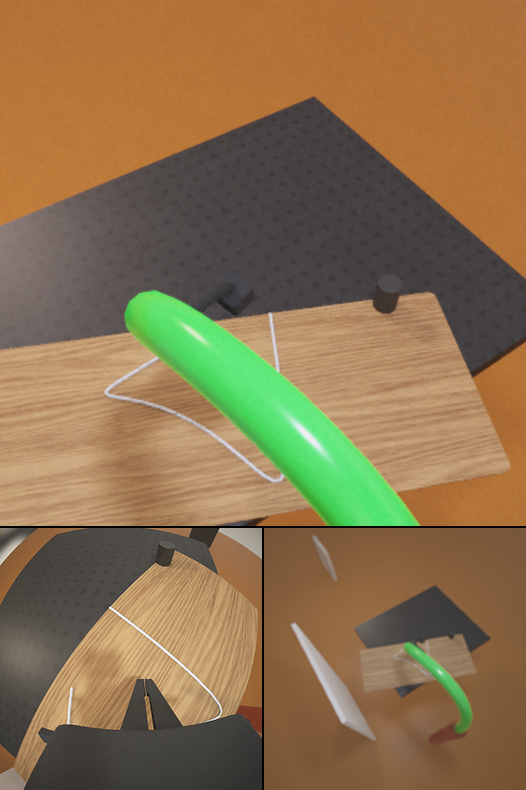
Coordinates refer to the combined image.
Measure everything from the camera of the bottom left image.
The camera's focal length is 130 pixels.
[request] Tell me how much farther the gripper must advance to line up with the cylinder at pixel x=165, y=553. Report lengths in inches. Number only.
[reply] 4.6
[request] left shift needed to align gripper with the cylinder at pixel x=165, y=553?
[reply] no
